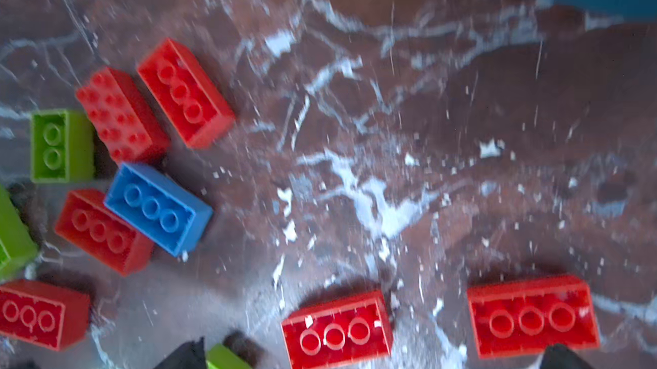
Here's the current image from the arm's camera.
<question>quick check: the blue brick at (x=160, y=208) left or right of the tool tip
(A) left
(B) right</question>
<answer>(A) left</answer>
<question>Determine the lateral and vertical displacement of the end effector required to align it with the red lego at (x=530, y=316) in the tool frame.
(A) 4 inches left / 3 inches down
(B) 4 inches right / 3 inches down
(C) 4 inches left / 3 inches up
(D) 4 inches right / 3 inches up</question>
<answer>(B) 4 inches right / 3 inches down</answer>
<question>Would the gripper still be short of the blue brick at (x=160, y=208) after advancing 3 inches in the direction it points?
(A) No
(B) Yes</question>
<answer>(B) Yes</answer>
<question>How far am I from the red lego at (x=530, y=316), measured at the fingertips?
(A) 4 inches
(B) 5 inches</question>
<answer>(B) 5 inches</answer>
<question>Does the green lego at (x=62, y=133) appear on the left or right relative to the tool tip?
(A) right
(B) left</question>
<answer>(B) left</answer>
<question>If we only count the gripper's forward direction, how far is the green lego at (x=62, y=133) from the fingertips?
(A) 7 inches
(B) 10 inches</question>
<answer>(A) 7 inches</answer>
